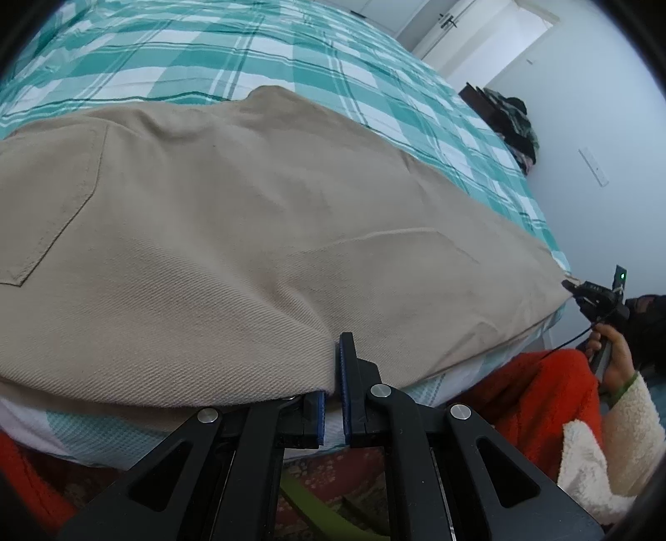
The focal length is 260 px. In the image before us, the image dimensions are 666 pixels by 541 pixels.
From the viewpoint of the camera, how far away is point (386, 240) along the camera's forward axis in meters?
0.173

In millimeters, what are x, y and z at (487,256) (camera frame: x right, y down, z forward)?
(165, -19, 232)

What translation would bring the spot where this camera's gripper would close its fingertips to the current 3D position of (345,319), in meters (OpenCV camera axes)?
(0.008, -0.012, 0.000)

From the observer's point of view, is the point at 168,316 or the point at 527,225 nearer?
the point at 168,316

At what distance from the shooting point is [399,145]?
30.2 cm

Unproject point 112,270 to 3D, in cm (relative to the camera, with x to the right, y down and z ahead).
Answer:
(-9.9, -0.2, 8.6)

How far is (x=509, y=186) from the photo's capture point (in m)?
0.519

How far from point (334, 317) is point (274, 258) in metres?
0.043

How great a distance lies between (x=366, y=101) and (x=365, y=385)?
0.387 m

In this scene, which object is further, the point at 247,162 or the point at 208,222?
the point at 247,162

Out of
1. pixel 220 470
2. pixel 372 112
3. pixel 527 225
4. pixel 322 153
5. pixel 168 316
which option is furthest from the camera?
pixel 527 225

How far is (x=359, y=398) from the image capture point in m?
0.077

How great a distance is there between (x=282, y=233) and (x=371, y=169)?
0.111m

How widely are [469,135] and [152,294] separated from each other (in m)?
0.746

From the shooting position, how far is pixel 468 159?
43.5 cm

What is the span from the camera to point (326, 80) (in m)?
0.303

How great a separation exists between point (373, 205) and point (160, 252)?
144 millimetres

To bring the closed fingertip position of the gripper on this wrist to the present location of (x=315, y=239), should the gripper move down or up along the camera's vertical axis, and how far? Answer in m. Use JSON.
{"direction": "up", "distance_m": 0.055}

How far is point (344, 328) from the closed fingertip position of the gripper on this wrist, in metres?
0.011

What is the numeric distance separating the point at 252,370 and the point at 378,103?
418 millimetres

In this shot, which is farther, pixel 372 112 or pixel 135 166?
pixel 372 112

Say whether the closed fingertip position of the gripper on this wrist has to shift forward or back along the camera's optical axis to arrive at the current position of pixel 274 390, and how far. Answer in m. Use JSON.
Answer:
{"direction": "back", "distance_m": 0.051}

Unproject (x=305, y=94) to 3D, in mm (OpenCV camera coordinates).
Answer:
(-30, -225, 262)

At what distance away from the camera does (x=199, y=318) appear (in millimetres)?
91

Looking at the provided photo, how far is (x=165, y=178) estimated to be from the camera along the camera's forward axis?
0.413 feet

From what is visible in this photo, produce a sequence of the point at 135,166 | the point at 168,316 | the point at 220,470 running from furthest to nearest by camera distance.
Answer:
the point at 135,166
the point at 168,316
the point at 220,470

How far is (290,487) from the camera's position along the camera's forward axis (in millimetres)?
318
